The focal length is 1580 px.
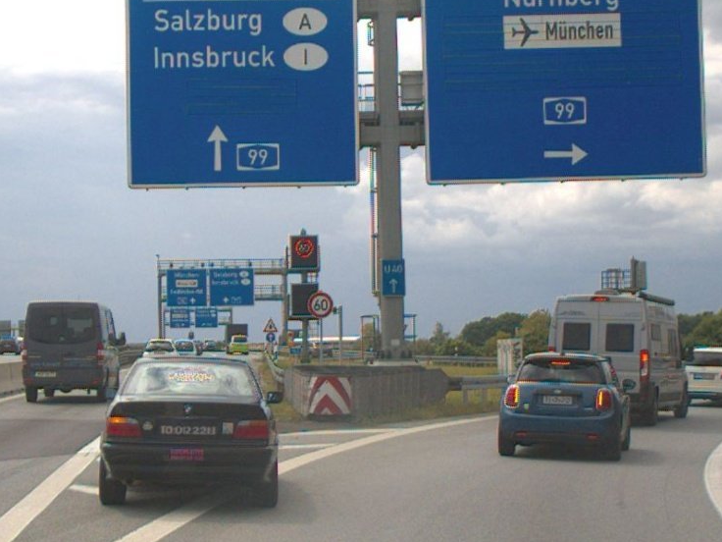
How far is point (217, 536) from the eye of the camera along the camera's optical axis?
12.3m

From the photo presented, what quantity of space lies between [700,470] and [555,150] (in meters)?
20.0

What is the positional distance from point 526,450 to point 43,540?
1296cm

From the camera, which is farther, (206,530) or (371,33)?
(371,33)

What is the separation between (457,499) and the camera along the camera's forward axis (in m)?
16.0

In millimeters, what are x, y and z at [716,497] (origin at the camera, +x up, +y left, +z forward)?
(-2284, -3744, 17148)

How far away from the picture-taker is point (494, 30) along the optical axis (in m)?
40.4

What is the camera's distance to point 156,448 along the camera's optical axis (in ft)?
44.9

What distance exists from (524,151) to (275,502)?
26.8 metres

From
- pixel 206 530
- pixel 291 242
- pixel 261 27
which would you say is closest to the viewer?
pixel 206 530

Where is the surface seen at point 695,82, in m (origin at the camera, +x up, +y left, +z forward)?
(4.45, -8.29, 40.84)

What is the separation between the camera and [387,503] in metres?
15.4

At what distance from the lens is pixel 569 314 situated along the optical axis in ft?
106

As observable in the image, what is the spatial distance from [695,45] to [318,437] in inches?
762

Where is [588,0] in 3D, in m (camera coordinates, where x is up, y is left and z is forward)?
(6.42, -5.61, 40.61)

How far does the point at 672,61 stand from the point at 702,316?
132 feet

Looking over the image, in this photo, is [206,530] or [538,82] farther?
[538,82]

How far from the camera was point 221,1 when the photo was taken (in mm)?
39559

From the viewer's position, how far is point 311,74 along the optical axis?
131 ft

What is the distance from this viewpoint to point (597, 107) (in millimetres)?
40518

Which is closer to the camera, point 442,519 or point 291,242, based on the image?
point 442,519

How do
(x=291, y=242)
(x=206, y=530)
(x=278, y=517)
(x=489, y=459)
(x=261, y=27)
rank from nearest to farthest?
(x=206, y=530), (x=278, y=517), (x=489, y=459), (x=261, y=27), (x=291, y=242)

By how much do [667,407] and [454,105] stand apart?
9682mm
